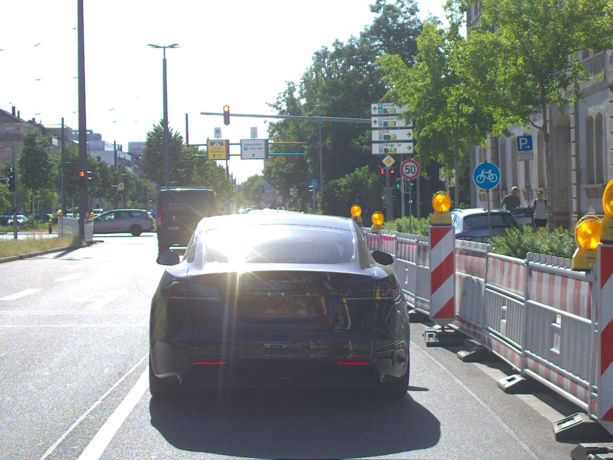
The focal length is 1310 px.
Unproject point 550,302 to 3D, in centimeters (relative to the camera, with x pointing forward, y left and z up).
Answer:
(1020, -190, -56)

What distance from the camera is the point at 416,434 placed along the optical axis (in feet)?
28.6

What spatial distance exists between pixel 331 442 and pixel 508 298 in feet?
13.4

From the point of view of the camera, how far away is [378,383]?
29.7 feet

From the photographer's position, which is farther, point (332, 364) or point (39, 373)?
point (39, 373)

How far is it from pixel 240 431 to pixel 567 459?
225 centimetres

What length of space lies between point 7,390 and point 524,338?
437cm

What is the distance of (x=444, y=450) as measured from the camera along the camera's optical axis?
8.21 meters

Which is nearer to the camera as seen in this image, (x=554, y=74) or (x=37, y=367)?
(x=37, y=367)

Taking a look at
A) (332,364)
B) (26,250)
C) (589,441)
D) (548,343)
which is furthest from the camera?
(26,250)

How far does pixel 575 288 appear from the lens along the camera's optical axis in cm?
940

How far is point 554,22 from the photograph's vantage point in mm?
25450

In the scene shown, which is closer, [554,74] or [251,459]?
[251,459]

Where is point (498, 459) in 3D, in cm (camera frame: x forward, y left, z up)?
(784, -115, -136)

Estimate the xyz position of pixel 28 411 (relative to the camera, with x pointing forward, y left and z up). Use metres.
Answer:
(9.56, 2.02, -1.31)

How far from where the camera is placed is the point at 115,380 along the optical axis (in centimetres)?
1122

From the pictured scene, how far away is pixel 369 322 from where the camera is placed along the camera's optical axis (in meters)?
9.00

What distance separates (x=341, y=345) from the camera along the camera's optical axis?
8.93 meters

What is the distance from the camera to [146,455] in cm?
801

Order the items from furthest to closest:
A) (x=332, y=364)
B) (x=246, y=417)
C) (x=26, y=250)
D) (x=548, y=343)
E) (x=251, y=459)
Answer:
(x=26, y=250), (x=548, y=343), (x=246, y=417), (x=332, y=364), (x=251, y=459)

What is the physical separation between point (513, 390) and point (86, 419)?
3.46m

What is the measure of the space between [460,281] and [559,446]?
6.21 metres

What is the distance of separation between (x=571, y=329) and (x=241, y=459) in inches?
114
